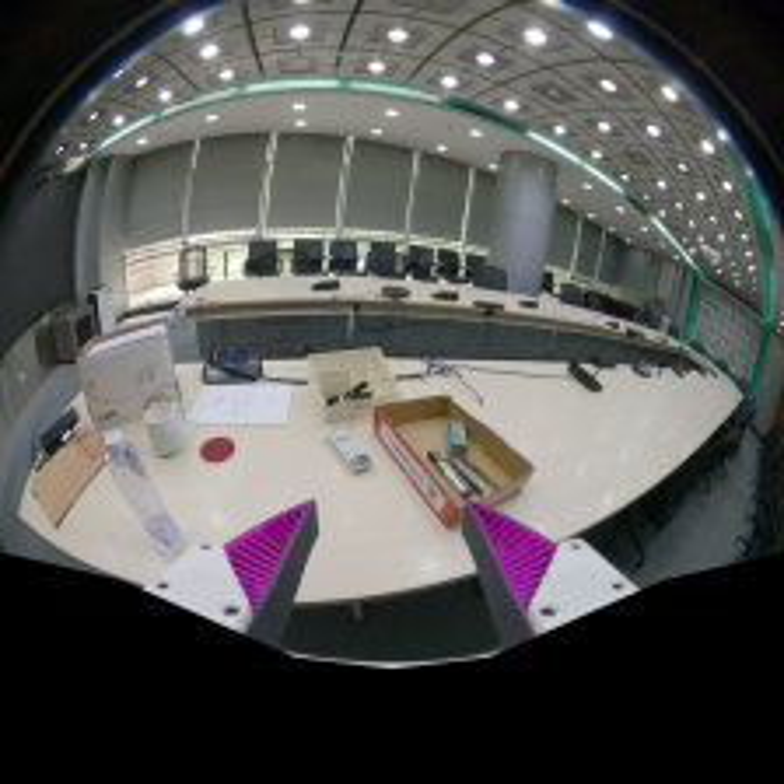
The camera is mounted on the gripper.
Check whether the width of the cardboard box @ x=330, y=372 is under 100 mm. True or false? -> false
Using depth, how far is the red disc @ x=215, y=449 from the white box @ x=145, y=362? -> 314 mm
